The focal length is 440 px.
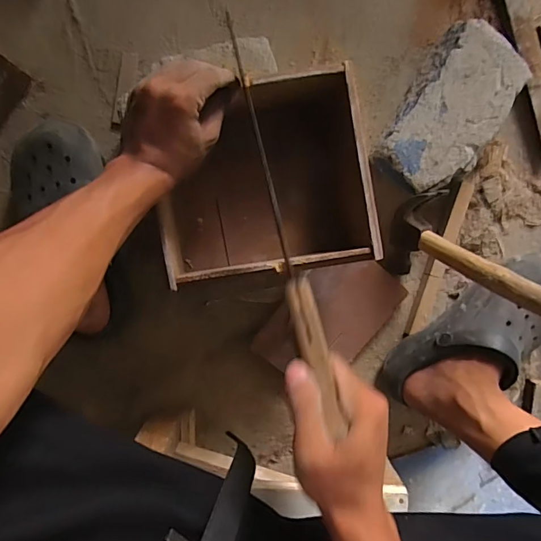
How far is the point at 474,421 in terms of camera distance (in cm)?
49.3

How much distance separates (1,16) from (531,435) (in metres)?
0.790

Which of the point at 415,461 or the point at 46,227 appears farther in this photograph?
the point at 415,461

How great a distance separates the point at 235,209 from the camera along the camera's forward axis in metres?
0.530

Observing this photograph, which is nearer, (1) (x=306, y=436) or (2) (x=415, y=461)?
(1) (x=306, y=436)

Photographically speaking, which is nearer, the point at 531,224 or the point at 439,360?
the point at 439,360

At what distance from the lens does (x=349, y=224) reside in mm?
523

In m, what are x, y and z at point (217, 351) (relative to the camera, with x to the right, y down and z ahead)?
(-0.075, 0.115, 0.630)

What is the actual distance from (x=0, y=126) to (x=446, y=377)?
0.655 meters

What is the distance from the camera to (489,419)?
0.487 meters

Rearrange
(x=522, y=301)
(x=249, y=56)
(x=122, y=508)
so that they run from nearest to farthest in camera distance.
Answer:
(x=122, y=508)
(x=522, y=301)
(x=249, y=56)

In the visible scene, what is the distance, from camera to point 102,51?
57.9 cm

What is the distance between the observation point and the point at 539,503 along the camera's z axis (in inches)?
16.67

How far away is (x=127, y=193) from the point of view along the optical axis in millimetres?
340

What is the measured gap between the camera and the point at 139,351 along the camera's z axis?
2.035 ft

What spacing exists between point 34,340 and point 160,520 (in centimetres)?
16.7

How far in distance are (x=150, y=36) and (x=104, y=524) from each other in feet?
1.836

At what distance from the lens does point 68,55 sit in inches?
23.19

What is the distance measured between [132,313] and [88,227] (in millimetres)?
336

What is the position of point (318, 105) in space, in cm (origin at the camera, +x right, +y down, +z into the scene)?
(5.3, -18.1, 48.5)

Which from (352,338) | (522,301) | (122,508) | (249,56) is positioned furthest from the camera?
(352,338)

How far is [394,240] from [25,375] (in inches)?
18.73

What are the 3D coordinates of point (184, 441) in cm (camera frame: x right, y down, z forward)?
(-11.9, 23.5, 60.8)
